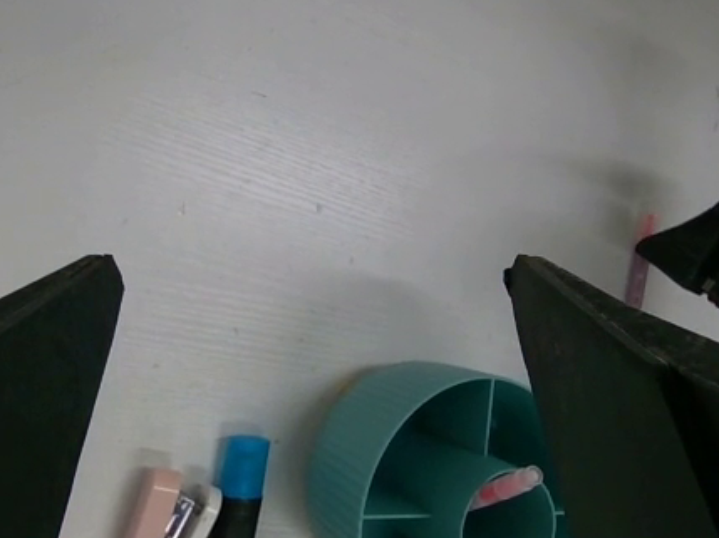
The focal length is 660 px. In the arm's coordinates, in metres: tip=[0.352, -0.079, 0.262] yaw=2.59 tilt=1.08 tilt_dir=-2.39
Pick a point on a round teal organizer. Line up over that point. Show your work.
Round teal organizer: at (419, 434)
Where the gripper would land: (135, 278)
Gap right in the image ≈ 0.166 m
Gap up in the image ≈ -0.096 m
Image right, in the arm's axes = (cos(yaw), sin(yaw)) = (cos(2.59), sin(2.59)) = (-0.852, 0.524)
Image up, in the arm's axes = (-sin(yaw), cos(yaw)) = (-0.524, -0.852)
Move = gap right · image right + gap up · image up = 0.166 · (-0.852, 0.524) + (-0.096) · (-0.524, -0.852) = (-0.091, 0.169) m
Goal = tip + move = (0.352, -0.079) + (-0.091, 0.169) = (0.261, 0.090) m
Distance to move = √((-0.091)² + 0.169²) = 0.192 m
Lined up before the move (within 0.02 m)? 0.192 ≥ 0.02, so no
